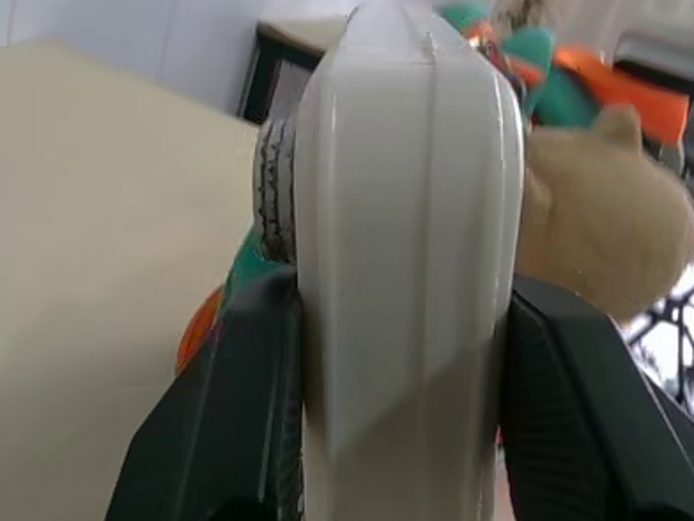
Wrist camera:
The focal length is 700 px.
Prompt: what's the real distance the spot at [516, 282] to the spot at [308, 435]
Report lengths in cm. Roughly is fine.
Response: 3

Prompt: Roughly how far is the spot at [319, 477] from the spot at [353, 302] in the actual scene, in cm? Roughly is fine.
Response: 3

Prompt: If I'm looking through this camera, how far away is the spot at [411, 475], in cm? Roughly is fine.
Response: 9

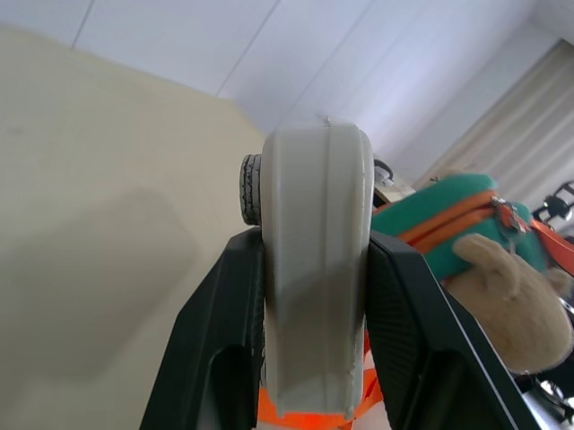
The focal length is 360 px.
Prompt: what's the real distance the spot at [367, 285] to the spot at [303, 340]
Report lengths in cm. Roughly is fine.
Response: 2

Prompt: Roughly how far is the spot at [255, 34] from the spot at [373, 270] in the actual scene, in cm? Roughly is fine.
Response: 78

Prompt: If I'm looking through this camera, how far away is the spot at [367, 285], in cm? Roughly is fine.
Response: 9

